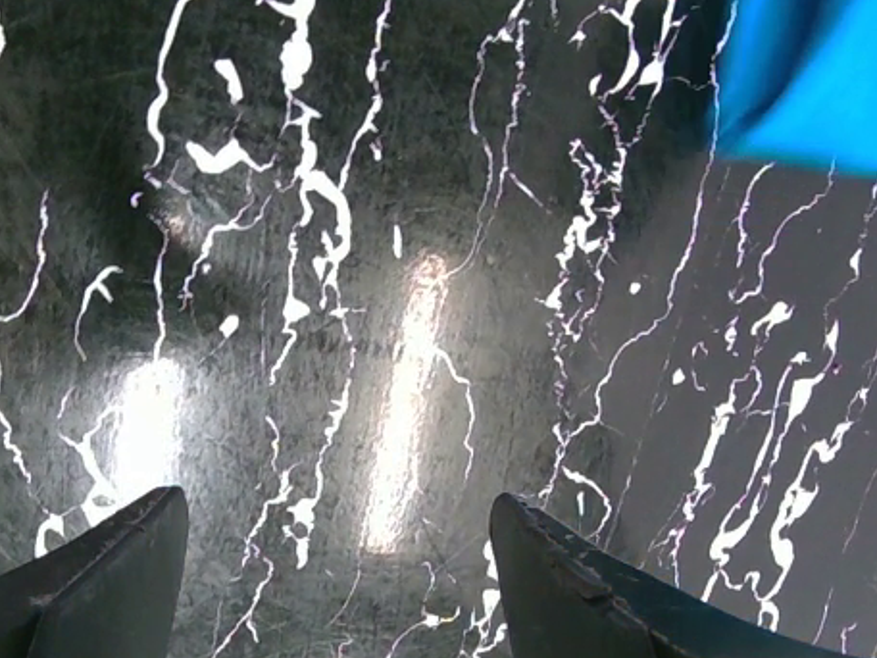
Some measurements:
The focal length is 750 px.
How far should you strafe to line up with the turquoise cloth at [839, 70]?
179 mm right

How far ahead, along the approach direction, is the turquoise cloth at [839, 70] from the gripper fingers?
189 mm

